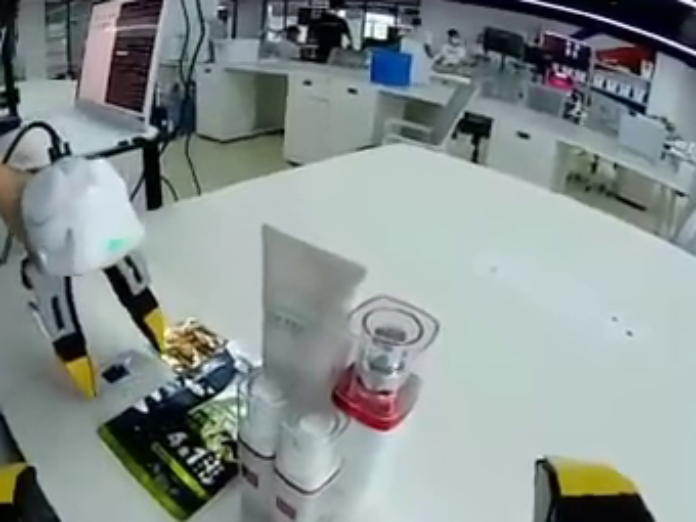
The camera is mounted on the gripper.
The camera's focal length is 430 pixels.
(1) Pick the nearer of point 224,52 and point 598,142.
Solution: point 598,142
(2) Estimate the camera's range to point 527,23. In cm, please. Round it. Just the number.
Solution: 481
(3) distance from camera to point 447,445? In cm, please. Round it. Just the number.
Solution: 33
